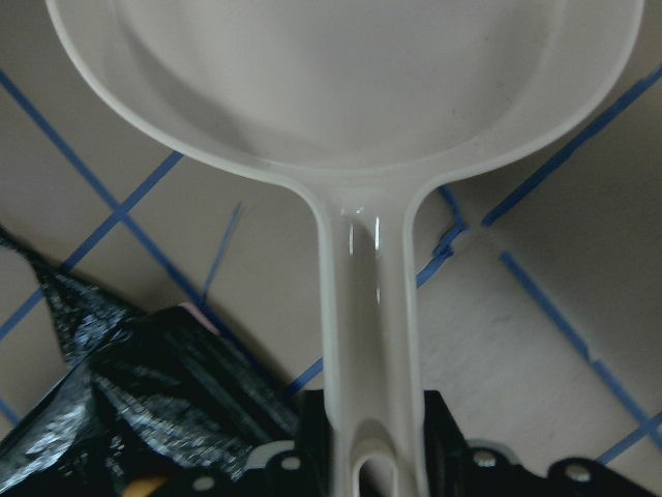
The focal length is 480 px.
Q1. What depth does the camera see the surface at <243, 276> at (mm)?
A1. I'd say 457 mm.

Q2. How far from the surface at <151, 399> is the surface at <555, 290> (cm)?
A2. Estimated: 36.2 cm.

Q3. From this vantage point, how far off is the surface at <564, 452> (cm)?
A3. Estimated at 43.1 cm.

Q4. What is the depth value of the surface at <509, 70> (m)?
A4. Approximately 0.215 m.

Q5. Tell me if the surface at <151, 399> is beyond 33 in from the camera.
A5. no

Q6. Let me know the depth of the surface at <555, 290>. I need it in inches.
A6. The camera is 16.6 in from the surface at <555, 290>.

